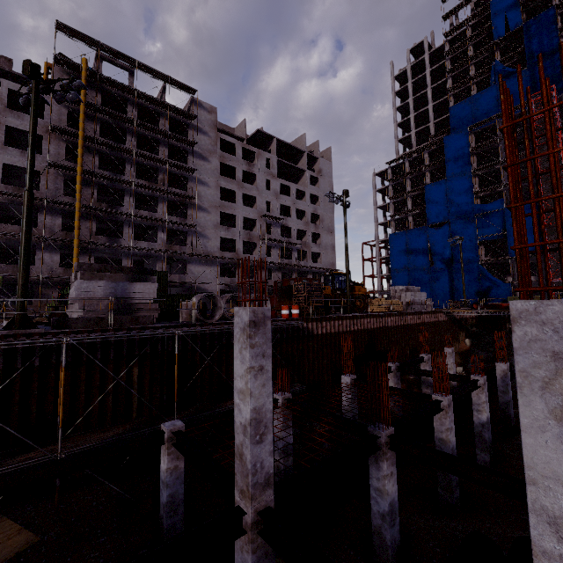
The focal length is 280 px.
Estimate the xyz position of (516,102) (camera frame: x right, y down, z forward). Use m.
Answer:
(40.07, -30.49, 47.94)

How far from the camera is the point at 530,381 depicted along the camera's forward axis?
2.49 m

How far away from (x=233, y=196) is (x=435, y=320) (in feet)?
120

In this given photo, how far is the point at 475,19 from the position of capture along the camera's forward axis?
53281 mm

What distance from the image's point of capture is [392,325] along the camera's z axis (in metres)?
27.8

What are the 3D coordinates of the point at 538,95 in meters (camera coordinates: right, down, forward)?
(38.30, -27.70, 41.91)

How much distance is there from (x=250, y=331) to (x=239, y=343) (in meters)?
0.46

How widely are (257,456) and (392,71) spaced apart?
8682 centimetres

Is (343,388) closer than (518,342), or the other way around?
(518,342)

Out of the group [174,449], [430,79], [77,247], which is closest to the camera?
[174,449]

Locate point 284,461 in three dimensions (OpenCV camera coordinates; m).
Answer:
(0.14, 7.95, 12.44)

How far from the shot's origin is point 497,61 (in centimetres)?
5025

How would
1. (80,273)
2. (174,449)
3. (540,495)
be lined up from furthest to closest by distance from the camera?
(80,273) → (174,449) → (540,495)

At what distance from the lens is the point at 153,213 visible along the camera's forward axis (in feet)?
122

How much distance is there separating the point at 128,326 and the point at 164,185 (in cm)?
3013

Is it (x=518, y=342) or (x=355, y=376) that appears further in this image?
(x=355, y=376)

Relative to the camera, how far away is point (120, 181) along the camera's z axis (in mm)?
34125

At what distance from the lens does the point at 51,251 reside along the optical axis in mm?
30016

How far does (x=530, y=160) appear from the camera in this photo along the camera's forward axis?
2.60 meters

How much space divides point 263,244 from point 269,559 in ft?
145

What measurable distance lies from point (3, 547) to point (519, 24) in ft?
261

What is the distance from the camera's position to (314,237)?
197ft
